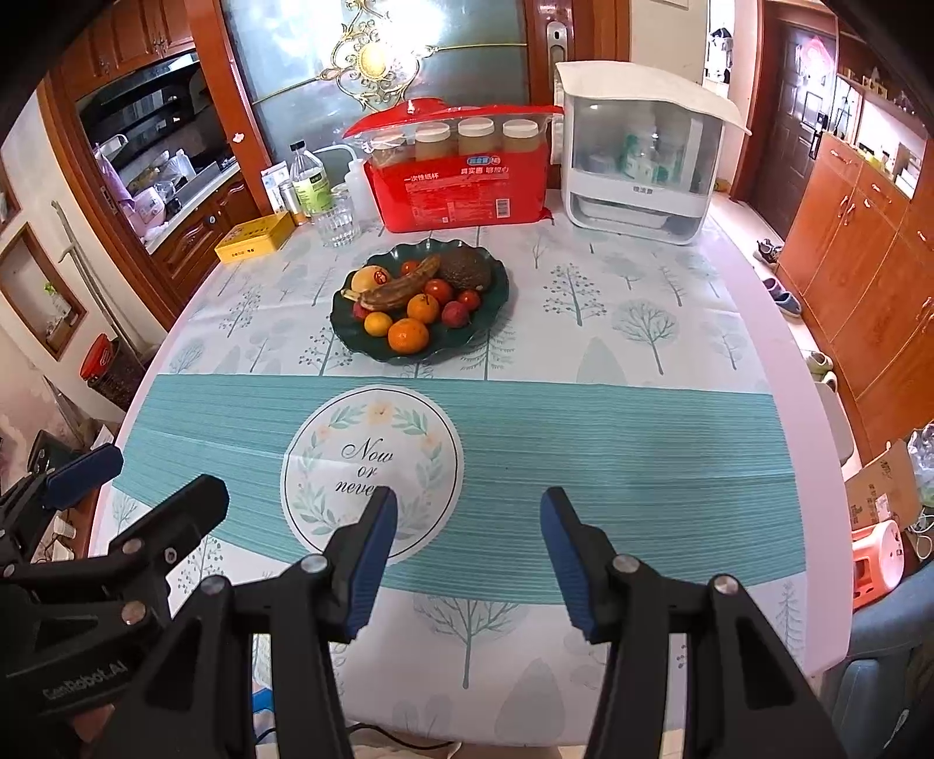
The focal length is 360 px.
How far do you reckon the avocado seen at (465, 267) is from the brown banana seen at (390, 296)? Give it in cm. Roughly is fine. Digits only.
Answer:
10
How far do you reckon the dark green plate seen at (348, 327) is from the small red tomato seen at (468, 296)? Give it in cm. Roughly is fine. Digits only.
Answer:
16
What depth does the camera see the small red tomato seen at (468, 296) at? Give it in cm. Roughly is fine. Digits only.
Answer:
43
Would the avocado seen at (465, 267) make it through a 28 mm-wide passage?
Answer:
no
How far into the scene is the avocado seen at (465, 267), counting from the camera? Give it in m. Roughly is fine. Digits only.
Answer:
0.43
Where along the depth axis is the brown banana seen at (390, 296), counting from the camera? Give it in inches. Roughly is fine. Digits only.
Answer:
17
